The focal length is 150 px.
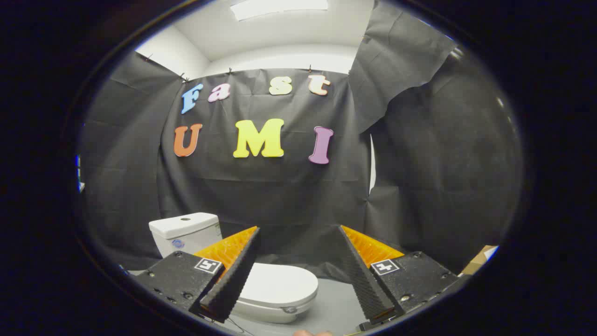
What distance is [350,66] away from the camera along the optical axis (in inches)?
44.71

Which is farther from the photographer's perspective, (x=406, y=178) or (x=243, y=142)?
(x=243, y=142)

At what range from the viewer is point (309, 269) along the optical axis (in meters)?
1.027

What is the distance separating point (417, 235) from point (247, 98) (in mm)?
1525

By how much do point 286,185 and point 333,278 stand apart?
101.3 cm

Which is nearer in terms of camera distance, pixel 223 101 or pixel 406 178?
pixel 406 178

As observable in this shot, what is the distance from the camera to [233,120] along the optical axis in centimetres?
103.0

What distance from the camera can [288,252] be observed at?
1087 mm

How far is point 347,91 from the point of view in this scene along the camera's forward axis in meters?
1.106

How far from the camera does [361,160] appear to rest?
0.984 m

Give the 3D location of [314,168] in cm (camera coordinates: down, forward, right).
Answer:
(-1.6, 106.9, 8.1)

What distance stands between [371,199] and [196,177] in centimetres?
130.6

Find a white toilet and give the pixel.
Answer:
(278,285)

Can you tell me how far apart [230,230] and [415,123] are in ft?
4.783

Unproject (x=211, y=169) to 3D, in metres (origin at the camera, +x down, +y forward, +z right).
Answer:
(-0.005, 1.005, -0.698)

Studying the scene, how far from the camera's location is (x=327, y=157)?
41.94 inches

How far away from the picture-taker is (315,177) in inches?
42.30
